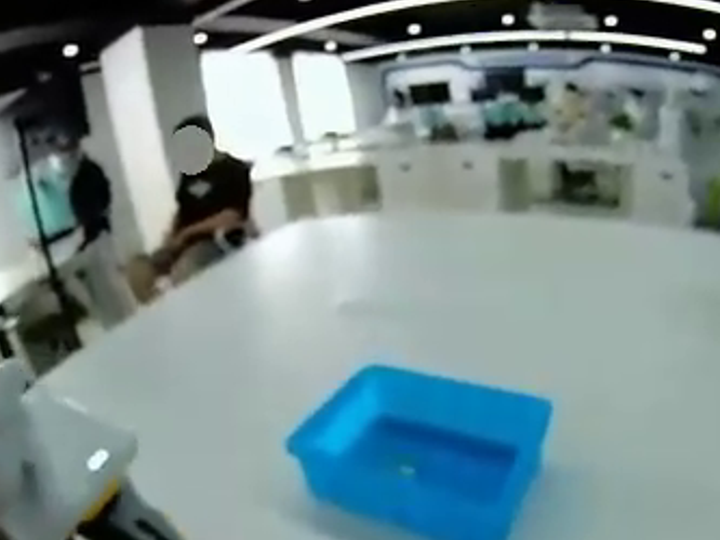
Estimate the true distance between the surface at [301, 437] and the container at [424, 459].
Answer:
10.1 cm.
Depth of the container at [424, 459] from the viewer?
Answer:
34.1 cm.
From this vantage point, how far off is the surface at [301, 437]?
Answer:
32.4 cm.
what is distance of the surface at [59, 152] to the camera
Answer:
158.7 cm.
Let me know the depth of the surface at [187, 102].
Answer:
365.3 cm.
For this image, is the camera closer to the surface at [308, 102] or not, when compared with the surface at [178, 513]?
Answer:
No.
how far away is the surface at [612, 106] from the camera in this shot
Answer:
437.7 cm.
